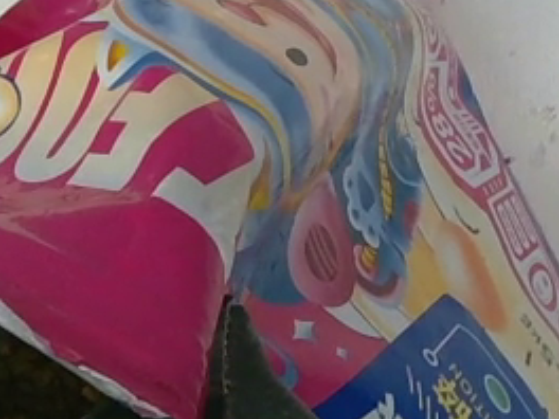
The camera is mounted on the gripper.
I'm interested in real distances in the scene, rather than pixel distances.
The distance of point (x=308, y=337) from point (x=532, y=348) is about 0.106 m.
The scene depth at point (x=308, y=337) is 0.177 m.
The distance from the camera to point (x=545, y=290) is 0.283 m.
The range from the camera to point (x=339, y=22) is 0.216 m.
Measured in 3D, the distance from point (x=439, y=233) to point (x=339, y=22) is 0.070 m.
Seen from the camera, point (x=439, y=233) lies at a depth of 0.245 m.
